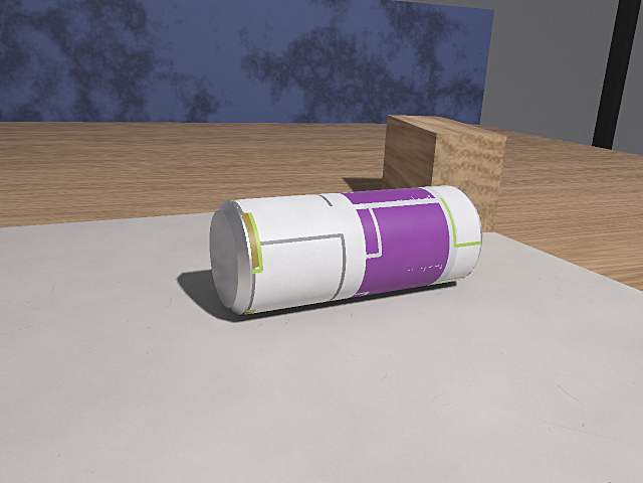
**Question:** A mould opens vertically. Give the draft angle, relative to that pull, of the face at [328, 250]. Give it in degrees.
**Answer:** ~18°.

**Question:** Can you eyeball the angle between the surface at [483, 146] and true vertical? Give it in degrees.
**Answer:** ~0°.

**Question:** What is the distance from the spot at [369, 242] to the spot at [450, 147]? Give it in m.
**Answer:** ~0.161 m.

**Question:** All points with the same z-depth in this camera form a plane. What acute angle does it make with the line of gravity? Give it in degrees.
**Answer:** ~18°.

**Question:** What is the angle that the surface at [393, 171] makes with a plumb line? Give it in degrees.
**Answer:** ~0°.

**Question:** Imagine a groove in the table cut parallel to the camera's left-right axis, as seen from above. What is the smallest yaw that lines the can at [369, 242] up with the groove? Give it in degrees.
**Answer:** ~26°.

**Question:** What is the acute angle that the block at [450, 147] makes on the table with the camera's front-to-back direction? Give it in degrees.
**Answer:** ~9°.

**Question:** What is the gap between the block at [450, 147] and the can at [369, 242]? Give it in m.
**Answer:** ~0.070 m.

